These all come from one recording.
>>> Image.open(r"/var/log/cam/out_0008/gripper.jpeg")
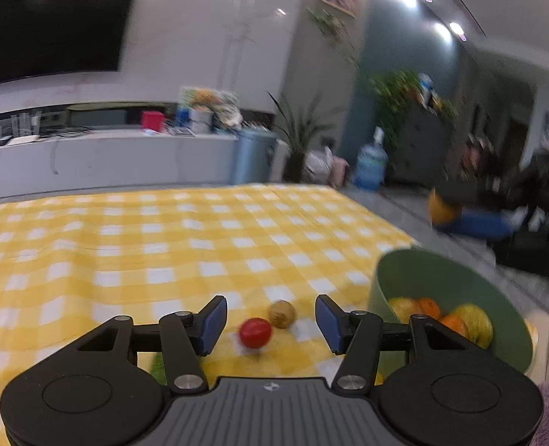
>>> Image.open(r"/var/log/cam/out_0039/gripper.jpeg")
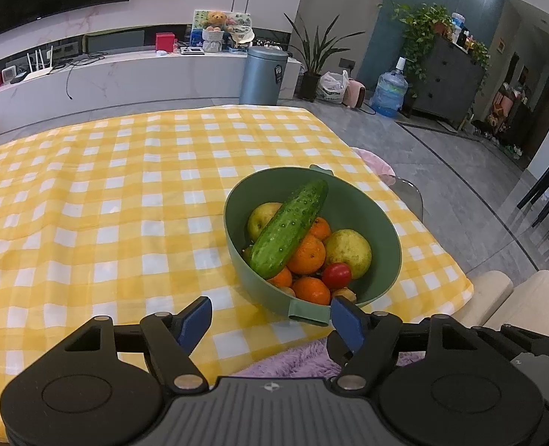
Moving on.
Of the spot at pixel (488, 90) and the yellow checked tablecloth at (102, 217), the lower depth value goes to the yellow checked tablecloth at (102, 217).
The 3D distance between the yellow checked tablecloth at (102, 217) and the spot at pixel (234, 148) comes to 27 cm.
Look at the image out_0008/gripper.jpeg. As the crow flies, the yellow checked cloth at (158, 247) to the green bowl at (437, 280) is 36 cm.
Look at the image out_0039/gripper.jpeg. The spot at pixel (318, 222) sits 35 cm from the camera.
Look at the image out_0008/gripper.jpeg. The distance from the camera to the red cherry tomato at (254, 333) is 22 cm.
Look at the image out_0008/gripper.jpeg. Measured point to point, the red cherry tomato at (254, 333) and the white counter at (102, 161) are 153 cm apart.
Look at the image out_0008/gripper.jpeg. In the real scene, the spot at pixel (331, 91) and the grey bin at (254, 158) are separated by 112 cm, point to point.
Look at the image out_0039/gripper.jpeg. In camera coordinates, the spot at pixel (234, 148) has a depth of 50 cm.
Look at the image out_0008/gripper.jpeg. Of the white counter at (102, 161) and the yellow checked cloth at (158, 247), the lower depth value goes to the yellow checked cloth.
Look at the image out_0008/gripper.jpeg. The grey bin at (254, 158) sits 159 cm from the camera.
